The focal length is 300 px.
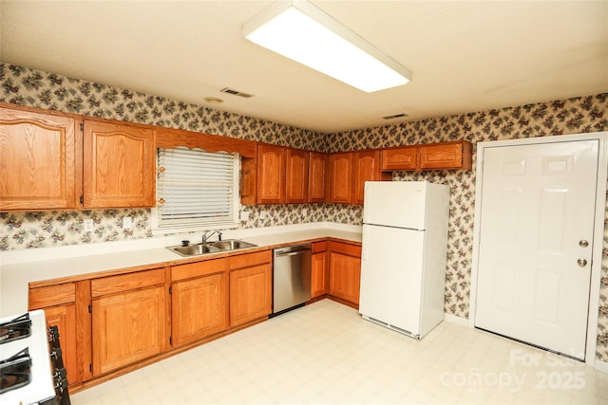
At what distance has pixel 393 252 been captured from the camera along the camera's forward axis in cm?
336

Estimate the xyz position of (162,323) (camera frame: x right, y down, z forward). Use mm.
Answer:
(-1229, 1059, 2623)

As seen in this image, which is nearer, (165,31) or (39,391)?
(39,391)

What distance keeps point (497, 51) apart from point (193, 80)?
7.44 feet

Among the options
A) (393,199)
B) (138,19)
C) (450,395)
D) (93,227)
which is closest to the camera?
(138,19)

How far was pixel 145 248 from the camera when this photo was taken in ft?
9.95

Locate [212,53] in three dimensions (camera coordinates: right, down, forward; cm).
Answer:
(-62, -101, 204)

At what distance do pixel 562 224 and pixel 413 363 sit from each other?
1.95 m

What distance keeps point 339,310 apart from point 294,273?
803mm

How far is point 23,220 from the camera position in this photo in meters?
2.39

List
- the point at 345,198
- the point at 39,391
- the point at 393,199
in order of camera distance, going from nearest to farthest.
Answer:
the point at 39,391 → the point at 393,199 → the point at 345,198

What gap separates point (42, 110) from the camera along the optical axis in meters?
2.21

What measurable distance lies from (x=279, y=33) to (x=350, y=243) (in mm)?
2862

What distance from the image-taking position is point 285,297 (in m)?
3.64

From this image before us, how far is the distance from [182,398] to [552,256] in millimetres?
3512

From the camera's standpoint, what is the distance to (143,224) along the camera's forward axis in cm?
303

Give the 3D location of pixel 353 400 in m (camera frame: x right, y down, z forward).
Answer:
(0.37, 1.47, 2.22)

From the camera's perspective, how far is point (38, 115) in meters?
2.19

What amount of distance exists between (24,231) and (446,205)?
4046mm

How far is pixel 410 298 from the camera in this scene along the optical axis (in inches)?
127

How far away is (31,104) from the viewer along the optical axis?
240cm

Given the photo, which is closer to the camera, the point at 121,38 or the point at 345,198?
the point at 121,38

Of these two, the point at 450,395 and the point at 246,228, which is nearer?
the point at 450,395
